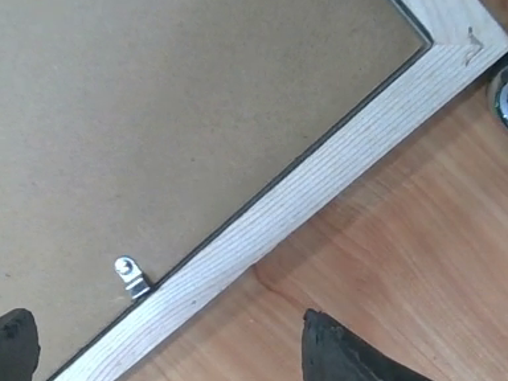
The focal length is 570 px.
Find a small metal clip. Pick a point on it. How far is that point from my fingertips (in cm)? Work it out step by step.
Where the fingertips would meet: at (162, 326), depth ~ 14.9 cm
Small metal clip: at (130, 275), depth ~ 22.0 cm
Ahead = object depth - fingertip depth = 22.0 - 14.9 = 7.1 cm
Right of the fingertips ~ -1.5 cm
Down from the fingertips ~ -1.1 cm
Total distance = sqrt(ahead**2 + right**2 + down**2) = sqrt(7.1**2 + (-1.5)**2 + (-1.1)**2) = 7.3 cm
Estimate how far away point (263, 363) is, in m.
0.22
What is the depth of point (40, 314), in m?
0.23
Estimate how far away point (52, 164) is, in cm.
21.4
